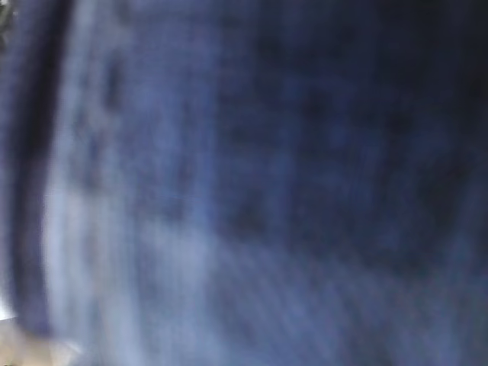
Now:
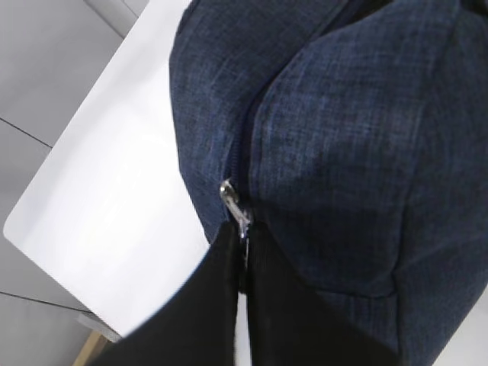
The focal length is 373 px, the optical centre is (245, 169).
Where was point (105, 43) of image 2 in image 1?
out of view
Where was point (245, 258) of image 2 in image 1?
on the gripper
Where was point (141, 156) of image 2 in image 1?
out of view
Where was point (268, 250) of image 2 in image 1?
on the gripper
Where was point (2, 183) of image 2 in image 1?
out of view
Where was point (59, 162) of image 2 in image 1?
out of view
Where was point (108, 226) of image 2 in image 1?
out of view
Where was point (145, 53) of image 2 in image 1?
out of view
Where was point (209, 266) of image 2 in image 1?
on the gripper
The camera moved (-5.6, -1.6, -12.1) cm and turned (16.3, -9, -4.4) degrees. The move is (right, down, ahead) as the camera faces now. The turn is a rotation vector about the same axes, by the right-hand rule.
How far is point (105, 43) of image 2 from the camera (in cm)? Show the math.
Match in image 1: out of view, so can't triangulate
Depth by eye ≈ 111.6 cm
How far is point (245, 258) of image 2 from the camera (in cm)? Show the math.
Match in image 1: it moves with the camera, so can't triangulate
Depth by eye ≈ 10.5 cm
